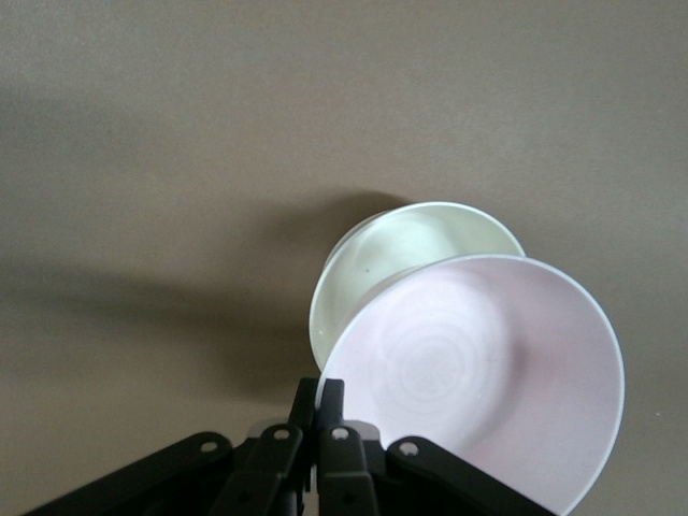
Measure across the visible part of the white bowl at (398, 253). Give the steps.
True span ≈ 10.9 cm
Edges: (310, 313), (486, 214)
Span in the image = √((486 - 310)² + (313 - 214)²) = 202 px
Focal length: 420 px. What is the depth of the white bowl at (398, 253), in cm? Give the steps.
Depth = focal length · true span / span in the image = 420 · 10.9 / 202 = 22.7 cm
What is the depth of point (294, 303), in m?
0.237
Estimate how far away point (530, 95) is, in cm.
22.6
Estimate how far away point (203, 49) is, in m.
0.194
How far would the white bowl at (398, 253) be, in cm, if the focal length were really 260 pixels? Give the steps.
Depth = focal length · true span / span in the image = 260 · 10.9 / 202 = 14.0 cm
